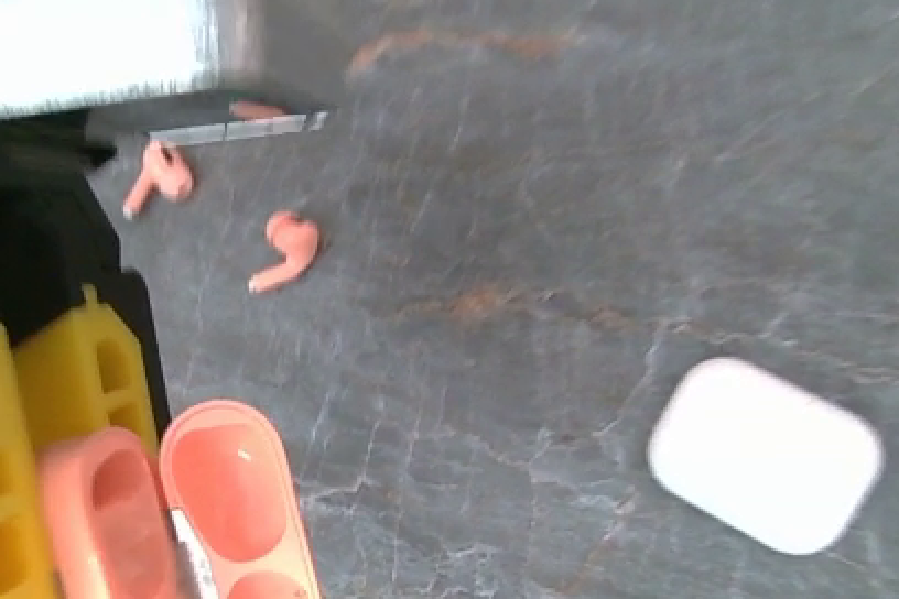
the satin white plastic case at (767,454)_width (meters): 0.06
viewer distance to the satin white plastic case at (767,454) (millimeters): 244
